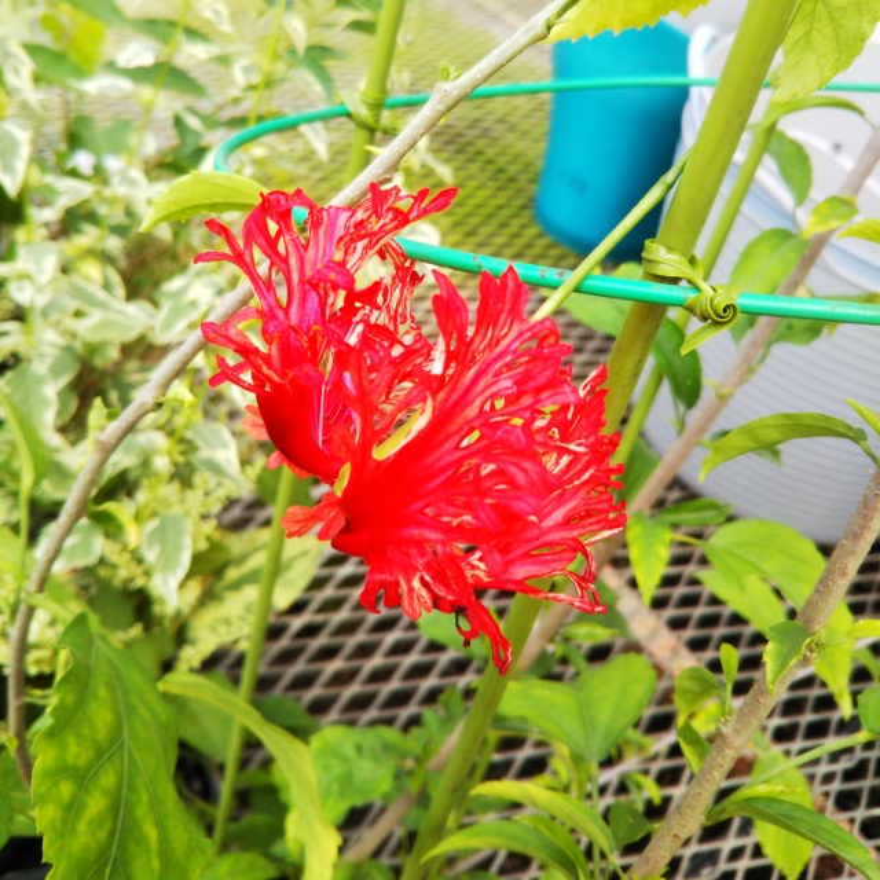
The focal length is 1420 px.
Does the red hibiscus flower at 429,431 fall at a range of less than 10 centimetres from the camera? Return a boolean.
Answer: False
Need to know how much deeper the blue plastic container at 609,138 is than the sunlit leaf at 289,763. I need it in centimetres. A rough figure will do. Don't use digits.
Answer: Thirty-nine centimetres.
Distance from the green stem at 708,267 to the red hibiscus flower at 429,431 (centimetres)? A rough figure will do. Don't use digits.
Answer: Sixteen centimetres.
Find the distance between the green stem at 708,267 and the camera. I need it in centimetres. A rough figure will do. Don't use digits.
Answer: Thirty-seven centimetres.
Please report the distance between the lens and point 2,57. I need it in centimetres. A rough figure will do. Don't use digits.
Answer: Forty-eight centimetres.
